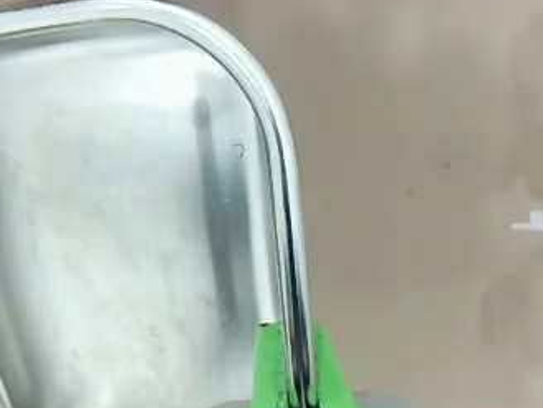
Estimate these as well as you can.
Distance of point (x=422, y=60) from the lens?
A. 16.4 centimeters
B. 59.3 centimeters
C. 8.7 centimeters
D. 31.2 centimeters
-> D.
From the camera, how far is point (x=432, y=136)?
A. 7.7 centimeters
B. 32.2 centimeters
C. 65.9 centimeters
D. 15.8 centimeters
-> B.
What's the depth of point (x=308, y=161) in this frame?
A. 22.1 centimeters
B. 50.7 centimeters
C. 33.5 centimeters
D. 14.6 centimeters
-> C.
